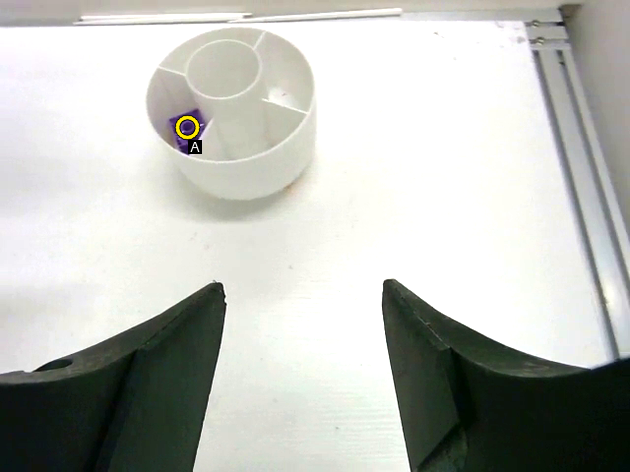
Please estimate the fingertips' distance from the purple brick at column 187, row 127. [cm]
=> 28.8
